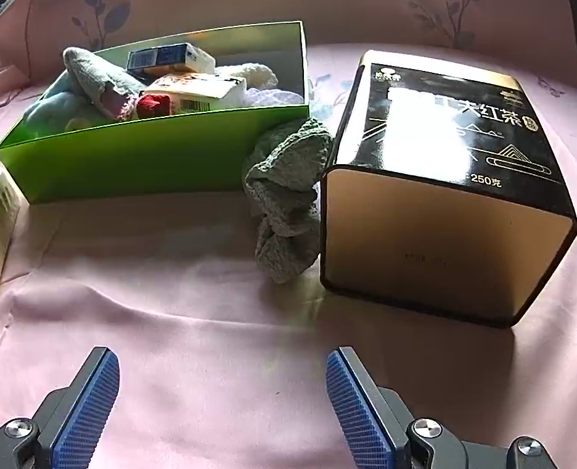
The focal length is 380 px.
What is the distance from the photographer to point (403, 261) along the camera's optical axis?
0.616 ft

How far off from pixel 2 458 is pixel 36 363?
17.6 cm

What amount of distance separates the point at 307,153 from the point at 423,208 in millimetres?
67

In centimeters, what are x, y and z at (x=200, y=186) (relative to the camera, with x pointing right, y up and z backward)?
(-6.8, 3.8, -29.0)

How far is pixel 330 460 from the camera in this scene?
0.504 feet

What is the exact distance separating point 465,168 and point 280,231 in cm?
10.7

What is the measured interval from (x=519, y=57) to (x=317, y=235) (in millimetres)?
549

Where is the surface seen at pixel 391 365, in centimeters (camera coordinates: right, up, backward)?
(5.6, -6.7, -18.8)

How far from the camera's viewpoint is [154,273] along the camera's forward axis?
239mm

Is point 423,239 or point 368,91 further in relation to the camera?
point 368,91

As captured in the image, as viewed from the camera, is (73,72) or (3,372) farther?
(73,72)

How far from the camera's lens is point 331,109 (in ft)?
1.197

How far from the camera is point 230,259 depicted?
0.799 ft

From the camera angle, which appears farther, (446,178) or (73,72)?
(73,72)

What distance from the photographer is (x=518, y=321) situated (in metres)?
0.191

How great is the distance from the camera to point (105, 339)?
0.669ft

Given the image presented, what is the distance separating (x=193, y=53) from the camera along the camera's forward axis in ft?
1.026

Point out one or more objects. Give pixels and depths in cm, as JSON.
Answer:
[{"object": "green cloth", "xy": [287, 196], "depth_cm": 20.9}]
